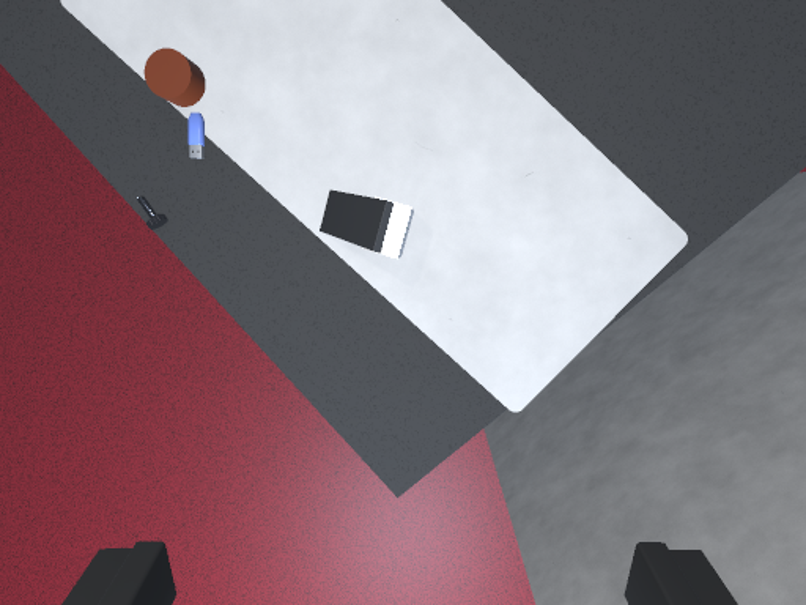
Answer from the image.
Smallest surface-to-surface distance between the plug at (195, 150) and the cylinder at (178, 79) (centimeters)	0.8
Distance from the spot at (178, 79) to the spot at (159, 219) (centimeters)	12.8
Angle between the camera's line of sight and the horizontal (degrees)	82
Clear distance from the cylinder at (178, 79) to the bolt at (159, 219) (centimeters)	9.2
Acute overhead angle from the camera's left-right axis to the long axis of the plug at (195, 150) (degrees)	88
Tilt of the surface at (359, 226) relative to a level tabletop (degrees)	54
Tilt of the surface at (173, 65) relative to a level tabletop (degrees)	0
